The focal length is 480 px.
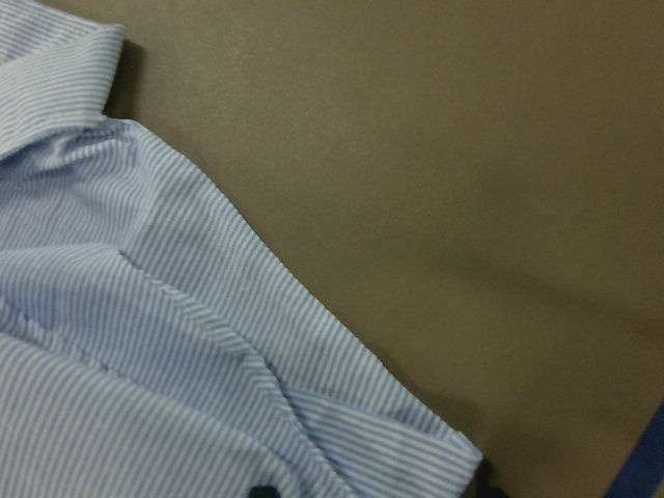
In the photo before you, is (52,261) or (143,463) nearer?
(143,463)

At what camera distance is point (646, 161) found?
0.147 m

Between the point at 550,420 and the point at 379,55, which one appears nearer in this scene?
the point at 550,420

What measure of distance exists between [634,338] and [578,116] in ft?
0.233

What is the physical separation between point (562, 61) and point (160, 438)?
0.180 metres

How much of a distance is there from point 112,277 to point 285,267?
61 mm

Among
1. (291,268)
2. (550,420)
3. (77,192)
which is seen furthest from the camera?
(77,192)

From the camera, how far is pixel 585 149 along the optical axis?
0.152 m

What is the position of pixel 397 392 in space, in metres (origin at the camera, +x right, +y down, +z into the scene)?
(0.020, 0.046, 0.152)

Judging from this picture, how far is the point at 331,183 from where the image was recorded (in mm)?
172

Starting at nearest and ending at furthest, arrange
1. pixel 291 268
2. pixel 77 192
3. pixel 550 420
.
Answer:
pixel 550 420, pixel 291 268, pixel 77 192

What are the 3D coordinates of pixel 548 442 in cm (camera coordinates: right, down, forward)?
(6.4, 5.8, 14.2)

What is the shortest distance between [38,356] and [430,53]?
0.170 metres

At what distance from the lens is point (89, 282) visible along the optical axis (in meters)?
0.169

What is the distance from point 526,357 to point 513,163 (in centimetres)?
6.2

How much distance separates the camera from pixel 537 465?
5.57 inches

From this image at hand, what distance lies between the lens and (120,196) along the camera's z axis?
185mm

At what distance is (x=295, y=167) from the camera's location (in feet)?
0.579

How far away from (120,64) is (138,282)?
100mm

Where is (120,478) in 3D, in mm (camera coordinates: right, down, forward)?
(-66, 72, 150)

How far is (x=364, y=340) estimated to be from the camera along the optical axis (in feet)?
0.525

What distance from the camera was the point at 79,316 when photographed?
173 mm

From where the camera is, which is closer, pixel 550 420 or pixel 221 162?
pixel 550 420
